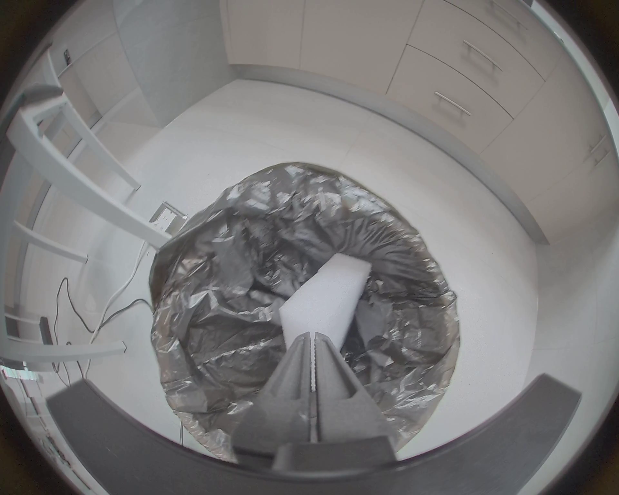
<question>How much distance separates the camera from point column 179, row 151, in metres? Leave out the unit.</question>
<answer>0.438</answer>
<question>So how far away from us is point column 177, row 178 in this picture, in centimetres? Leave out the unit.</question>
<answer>40.5</answer>
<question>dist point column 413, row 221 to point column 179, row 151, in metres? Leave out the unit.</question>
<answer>0.796</answer>
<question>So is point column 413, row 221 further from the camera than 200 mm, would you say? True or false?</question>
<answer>True</answer>
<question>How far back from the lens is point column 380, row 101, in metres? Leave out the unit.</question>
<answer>0.514</answer>
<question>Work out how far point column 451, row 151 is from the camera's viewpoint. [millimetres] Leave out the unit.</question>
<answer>534</answer>
